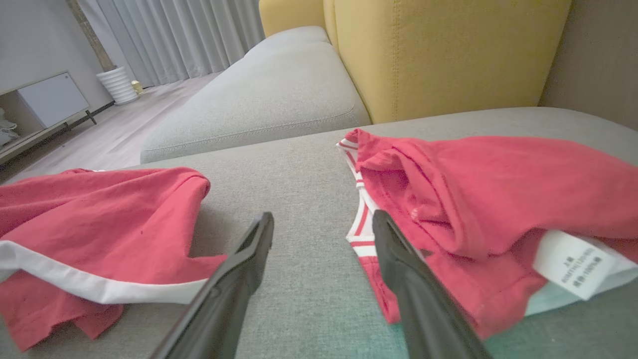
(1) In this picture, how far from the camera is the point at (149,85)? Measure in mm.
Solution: About 3402 mm.
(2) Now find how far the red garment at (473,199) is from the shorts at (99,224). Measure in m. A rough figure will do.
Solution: Somewhere around 0.24 m.
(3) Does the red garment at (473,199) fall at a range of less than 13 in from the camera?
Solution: yep
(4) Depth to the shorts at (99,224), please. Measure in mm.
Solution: Close to 165 mm.
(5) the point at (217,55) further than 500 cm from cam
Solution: nope
